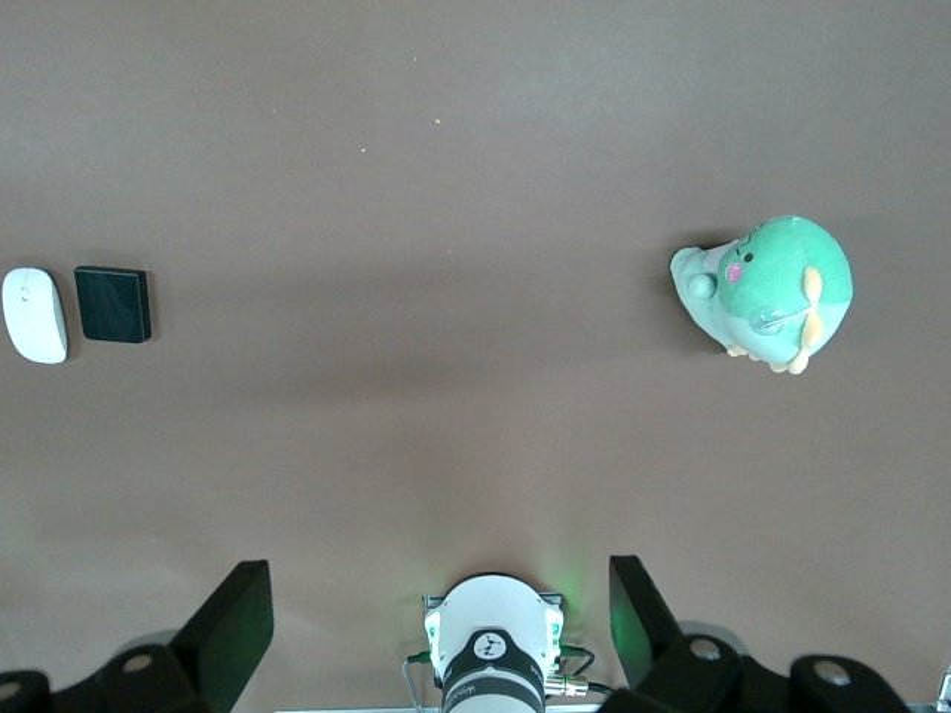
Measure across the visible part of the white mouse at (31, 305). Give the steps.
Actual size ~ 11.3 cm
Endpoints: (24, 268), (43, 363)
Size in the image = sqrt((43 - 24)**2 + (363 - 268)**2) = 97 px
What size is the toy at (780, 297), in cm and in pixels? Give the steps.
Actual size ~ 14.9 cm
Endpoints: (701, 324), (850, 274)
Size in the image = sqrt((850 - 701)**2 + (324 - 274)**2) = 157 px
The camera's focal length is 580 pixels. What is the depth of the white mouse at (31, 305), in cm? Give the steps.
Depth = focal length * actual size / size in the image = 580 * 11.3 / 97 = 67.6 cm
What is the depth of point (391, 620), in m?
0.80
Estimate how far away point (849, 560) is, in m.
0.74
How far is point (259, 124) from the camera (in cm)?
59.4
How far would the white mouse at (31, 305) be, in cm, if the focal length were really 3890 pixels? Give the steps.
Depth = focal length * actual size / size in the image = 3890 * 11.3 / 97 = 453.2 cm
